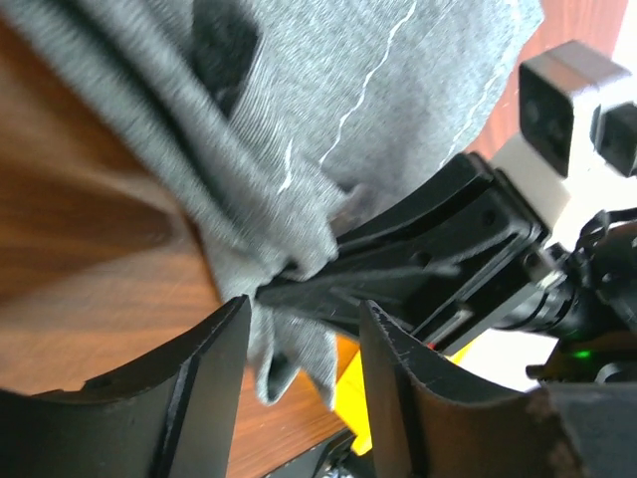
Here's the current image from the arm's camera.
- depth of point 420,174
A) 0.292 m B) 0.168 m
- A
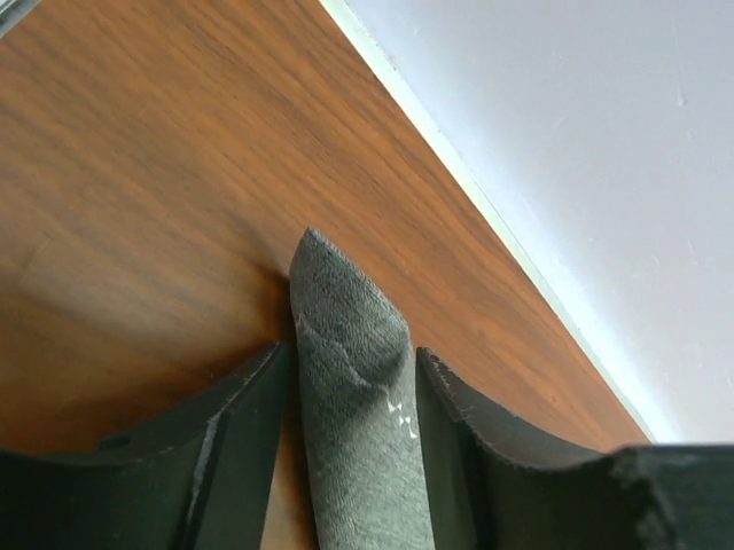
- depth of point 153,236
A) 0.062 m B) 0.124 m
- B
